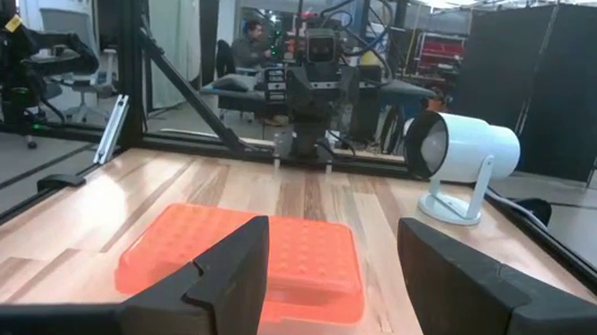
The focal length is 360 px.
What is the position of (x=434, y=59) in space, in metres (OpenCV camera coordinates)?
(1.762, -1.393, 4.701)

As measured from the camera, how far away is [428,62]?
4.735 m

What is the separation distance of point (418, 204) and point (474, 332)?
60.3 centimetres

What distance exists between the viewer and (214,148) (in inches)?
30.09

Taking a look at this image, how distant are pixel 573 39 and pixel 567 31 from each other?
0.099m

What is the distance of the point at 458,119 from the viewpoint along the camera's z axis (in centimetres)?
54.7

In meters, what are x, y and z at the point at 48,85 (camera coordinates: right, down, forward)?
(-0.532, -0.174, 0.771)

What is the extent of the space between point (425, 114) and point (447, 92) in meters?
4.621

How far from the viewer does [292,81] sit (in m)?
0.570

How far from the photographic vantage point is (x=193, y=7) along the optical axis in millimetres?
4794

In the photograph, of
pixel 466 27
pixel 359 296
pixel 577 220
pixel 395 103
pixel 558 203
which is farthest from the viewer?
pixel 466 27

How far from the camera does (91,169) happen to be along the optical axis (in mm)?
623

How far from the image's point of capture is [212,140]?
2.616 ft

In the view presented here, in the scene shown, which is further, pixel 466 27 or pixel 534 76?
pixel 466 27

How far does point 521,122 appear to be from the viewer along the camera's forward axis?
12.252 ft

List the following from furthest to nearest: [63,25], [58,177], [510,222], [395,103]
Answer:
[63,25] → [395,103] → [510,222] → [58,177]

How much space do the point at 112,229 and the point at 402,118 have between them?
1.116 metres

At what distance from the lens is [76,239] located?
424 millimetres

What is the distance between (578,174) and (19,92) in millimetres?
4586

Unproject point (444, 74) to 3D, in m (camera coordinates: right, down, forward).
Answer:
(1.884, -1.199, 4.679)

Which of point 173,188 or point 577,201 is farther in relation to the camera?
point 577,201

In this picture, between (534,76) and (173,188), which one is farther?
(534,76)

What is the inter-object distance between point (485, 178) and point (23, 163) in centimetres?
348.0
